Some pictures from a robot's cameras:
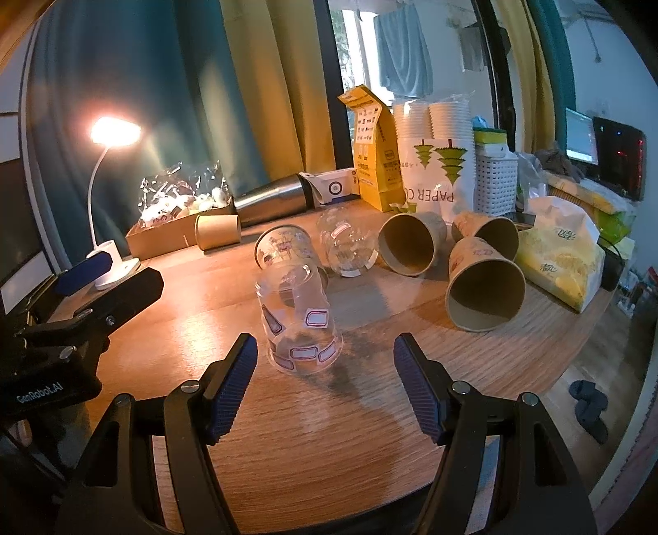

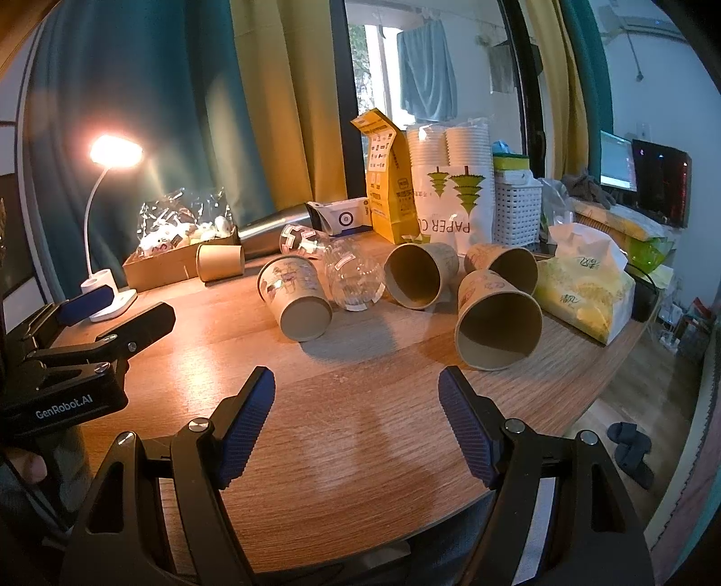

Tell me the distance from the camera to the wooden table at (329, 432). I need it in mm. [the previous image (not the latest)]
144

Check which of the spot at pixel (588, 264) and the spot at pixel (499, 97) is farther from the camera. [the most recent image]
spot at pixel (499, 97)

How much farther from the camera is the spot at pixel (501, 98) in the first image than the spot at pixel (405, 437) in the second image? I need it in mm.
555

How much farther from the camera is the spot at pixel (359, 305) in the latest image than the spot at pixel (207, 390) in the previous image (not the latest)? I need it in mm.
252

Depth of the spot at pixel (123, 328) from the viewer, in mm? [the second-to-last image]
264

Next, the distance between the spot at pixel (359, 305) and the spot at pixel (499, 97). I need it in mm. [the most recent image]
2061

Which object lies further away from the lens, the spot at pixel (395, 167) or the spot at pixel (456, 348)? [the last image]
spot at pixel (395, 167)

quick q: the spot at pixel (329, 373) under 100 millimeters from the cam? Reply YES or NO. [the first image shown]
NO.

